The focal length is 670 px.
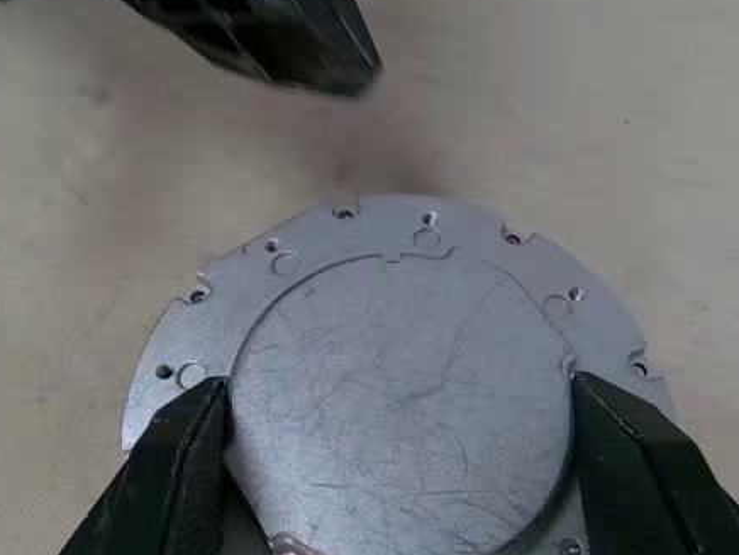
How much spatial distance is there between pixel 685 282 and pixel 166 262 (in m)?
0.120

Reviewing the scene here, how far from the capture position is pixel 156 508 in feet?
0.230

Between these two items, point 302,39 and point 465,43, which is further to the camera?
point 465,43

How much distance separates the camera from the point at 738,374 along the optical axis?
14.8 centimetres

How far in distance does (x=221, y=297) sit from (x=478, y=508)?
52 mm

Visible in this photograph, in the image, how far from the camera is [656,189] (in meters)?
0.170

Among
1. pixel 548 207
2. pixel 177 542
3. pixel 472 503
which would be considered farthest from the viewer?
pixel 548 207

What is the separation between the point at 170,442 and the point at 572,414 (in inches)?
2.29

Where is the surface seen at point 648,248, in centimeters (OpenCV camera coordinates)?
(6.6, -0.7, 16.2)

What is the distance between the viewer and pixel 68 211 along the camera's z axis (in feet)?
0.524

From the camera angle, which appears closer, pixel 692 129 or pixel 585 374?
pixel 585 374

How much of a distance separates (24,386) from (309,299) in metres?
0.074

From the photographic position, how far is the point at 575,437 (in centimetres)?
10.0

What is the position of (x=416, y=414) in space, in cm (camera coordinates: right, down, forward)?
(0.7, 2.0, 9.8)

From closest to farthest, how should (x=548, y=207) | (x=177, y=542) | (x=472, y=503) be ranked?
(x=177, y=542) < (x=472, y=503) < (x=548, y=207)

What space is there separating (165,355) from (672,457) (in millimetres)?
73

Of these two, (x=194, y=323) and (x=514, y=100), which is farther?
(x=514, y=100)

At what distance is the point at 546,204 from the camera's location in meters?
0.167

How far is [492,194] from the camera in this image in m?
0.167

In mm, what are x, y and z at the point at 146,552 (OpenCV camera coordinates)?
(-22, 28, 65)

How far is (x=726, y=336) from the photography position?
0.152 metres

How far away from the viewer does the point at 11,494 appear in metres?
0.127
